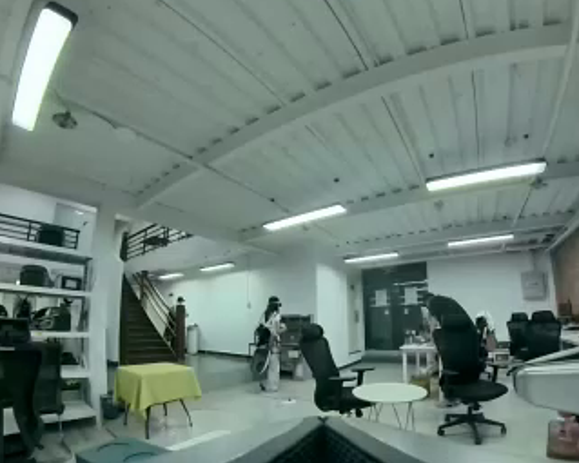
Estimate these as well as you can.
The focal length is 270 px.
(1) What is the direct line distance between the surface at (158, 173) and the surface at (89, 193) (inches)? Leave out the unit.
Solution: 39.3
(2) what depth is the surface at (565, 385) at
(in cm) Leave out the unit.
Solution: 8.9
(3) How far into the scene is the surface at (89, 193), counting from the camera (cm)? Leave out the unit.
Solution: 324.7
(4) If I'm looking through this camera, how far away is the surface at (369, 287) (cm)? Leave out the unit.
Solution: 583.5
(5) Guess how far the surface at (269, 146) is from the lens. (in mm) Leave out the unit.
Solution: 2843
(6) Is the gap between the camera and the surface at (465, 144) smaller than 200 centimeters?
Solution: no
